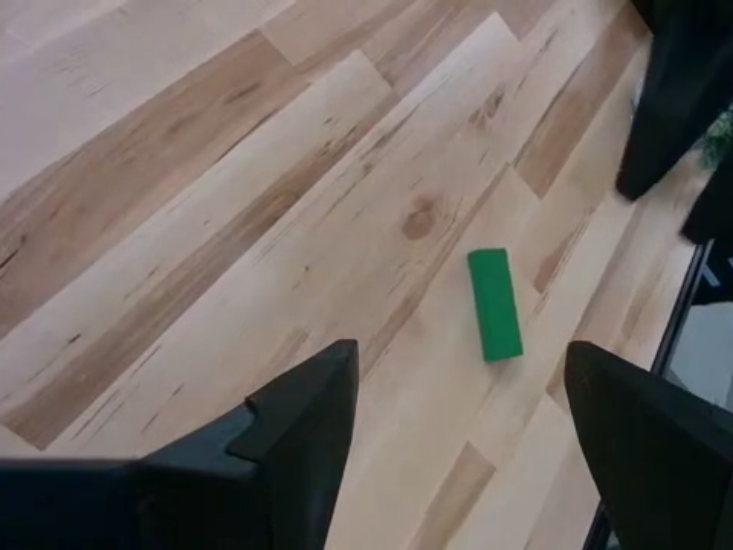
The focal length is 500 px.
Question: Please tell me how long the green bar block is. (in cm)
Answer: ~7.6 centimeters

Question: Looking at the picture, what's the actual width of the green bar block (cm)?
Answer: ~2.6 centimeters

